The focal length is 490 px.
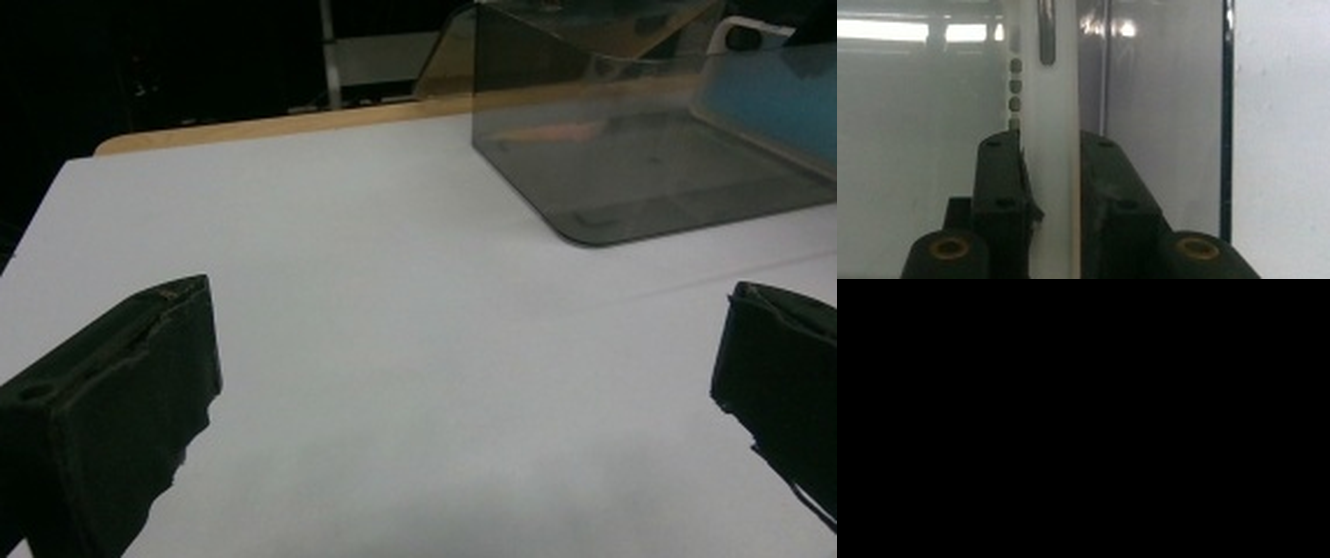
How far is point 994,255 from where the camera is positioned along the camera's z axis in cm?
7.6

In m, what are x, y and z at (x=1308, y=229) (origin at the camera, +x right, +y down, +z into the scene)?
(0.074, 0.030, 0.178)

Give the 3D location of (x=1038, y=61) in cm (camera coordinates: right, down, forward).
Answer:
(-0.8, -1.3, 8.1)

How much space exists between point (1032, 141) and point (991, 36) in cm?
9.6

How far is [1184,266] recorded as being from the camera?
0.239 ft

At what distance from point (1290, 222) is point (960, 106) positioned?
119mm

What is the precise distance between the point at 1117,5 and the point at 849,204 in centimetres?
11.7

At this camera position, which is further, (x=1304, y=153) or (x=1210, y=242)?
(x=1304, y=153)

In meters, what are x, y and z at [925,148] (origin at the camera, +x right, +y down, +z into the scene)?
(-0.055, 0.003, 0.162)

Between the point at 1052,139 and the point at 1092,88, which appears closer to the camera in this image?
the point at 1052,139

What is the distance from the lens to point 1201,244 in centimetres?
7.9

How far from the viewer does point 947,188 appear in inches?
6.39

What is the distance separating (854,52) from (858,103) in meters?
0.019

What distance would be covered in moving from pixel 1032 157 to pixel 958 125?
0.291 ft

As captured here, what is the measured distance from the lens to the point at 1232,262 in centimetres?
7.5

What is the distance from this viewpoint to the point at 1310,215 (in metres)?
0.179

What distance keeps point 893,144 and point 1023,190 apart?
0.096 metres

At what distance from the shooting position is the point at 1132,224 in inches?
3.09

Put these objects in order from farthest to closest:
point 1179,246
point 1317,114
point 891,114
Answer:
point 1317,114, point 891,114, point 1179,246

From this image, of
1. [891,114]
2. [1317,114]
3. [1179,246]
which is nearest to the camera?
[1179,246]

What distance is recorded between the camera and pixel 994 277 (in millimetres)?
77

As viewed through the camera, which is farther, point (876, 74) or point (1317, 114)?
point (1317, 114)

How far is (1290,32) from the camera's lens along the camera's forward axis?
18.3 cm
